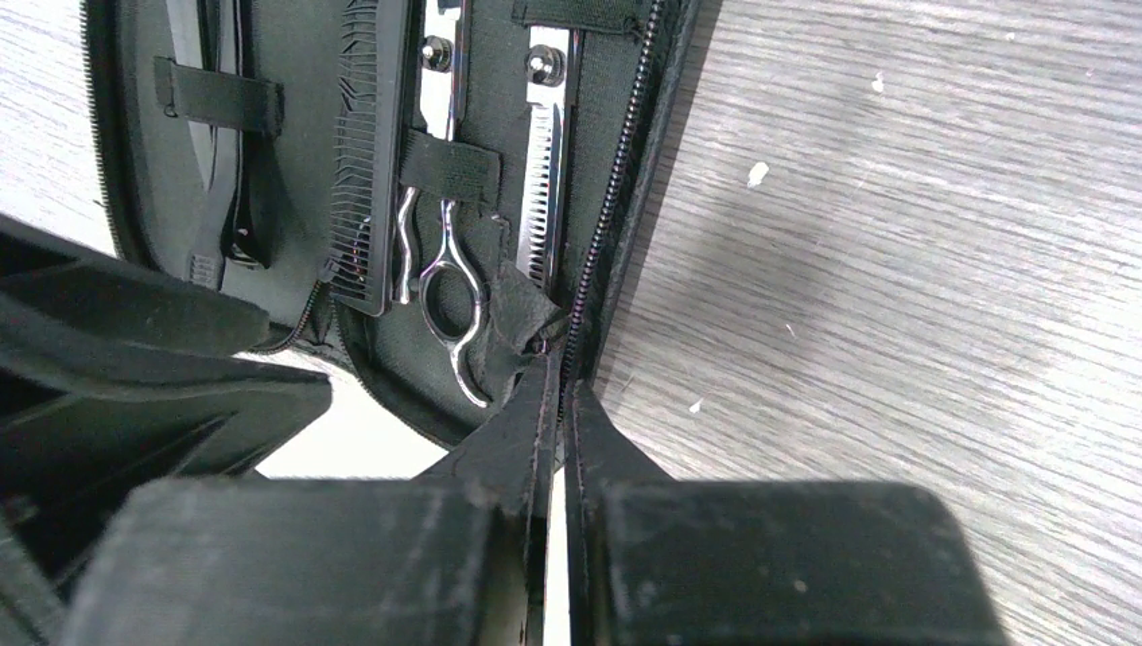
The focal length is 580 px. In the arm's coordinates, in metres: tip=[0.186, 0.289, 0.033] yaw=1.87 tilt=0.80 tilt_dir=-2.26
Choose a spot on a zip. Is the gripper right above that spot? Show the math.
Zip: pixel (612, 202)
Where the gripper would land: (601, 368)
Gap right in the image ≈ 0.007 m
Gap up in the image ≈ 0.047 m
Image right, in the arm's axes = (cos(yaw), sin(yaw)) = (cos(1.87), sin(1.87)) = (-0.295, 0.956)
Image up, in the arm's axes = (-sin(yaw), cos(yaw)) = (-0.956, -0.295)
Move = gap right · image right + gap up · image up = 0.007 · (-0.295, 0.956) + 0.047 · (-0.956, -0.295) = (-0.047, -0.007) m
New position = tip + move = (0.186, 0.289) + (-0.047, -0.007) = (0.139, 0.282) m
Length of the move = √((-0.047)² + (-0.007)²) = 0.048 m
Lined up (within 0.02 m)? 0.048 ≥ 0.02, so no
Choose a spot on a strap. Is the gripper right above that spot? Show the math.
Strap: pixel (450, 167)
Where the gripper would land: (601, 368)
Gap right in the image ≈ -0.040 m
Gap up in the image ≈ 0.056 m
Image right, in the arm's axes = (cos(yaw), sin(yaw)) = (cos(1.87), sin(1.87)) = (-0.295, 0.956)
Image up, in the arm's axes = (-sin(yaw), cos(yaw)) = (-0.956, -0.295)
Move = gap right · image right + gap up · image up = -0.040 · (-0.295, 0.956) + 0.056 · (-0.956, -0.295) = (-0.042, -0.055) m
New position = tip + move = (0.186, 0.289) + (-0.042, -0.055) = (0.144, 0.234) m
Length of the move = √((-0.042)² + (-0.055)²) = 0.069 m
Lined up (within 0.02 m)? 0.069 ≥ 0.02, so no
